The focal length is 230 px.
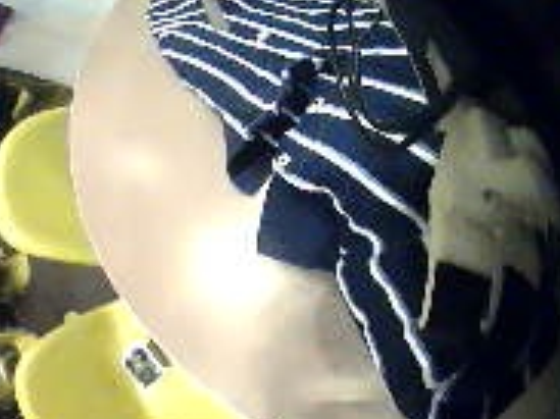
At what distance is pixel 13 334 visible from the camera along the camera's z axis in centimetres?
56.8

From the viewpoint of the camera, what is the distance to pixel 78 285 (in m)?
1.206

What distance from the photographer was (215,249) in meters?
0.217

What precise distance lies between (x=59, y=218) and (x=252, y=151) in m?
0.421

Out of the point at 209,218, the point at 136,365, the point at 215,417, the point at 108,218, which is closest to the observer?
the point at 209,218

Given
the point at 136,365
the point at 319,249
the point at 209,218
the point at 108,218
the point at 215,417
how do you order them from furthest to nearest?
1. the point at 136,365
2. the point at 215,417
3. the point at 108,218
4. the point at 209,218
5. the point at 319,249

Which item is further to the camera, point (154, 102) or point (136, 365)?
point (136, 365)

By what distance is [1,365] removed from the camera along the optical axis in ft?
2.437

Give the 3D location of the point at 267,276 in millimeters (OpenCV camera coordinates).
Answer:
(-9, 58, 204)

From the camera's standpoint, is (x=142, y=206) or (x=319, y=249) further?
(x=142, y=206)

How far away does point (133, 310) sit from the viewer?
219mm

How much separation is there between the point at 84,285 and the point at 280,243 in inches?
69.90

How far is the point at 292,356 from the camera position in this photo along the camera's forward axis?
0.186 meters

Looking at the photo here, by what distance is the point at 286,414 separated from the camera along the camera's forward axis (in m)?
0.172

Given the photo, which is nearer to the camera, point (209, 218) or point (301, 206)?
point (301, 206)

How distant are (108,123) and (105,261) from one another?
0.668ft

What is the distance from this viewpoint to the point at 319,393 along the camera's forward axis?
0.174 metres

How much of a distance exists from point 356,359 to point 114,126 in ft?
1.274

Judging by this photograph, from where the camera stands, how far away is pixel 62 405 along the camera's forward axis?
256mm

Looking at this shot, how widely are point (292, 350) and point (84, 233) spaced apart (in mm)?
448

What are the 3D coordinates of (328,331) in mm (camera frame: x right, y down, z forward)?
(48, 97, 187)

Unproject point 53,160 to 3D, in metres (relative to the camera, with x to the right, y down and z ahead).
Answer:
(-0.469, -0.169, 0.374)

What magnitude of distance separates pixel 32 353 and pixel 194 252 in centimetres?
60.8
